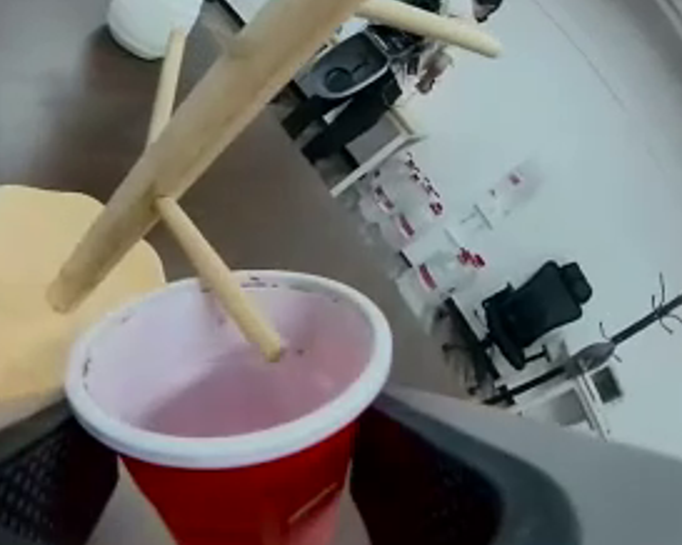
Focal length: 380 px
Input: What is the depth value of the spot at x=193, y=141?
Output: ~10cm.
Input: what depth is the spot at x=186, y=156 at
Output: ~11cm.
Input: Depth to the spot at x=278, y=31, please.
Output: ~8cm.
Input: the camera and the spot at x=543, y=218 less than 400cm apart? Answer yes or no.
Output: Yes.
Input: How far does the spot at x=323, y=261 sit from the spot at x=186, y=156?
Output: ~35cm.
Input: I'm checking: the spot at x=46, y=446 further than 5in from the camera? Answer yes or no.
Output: No.
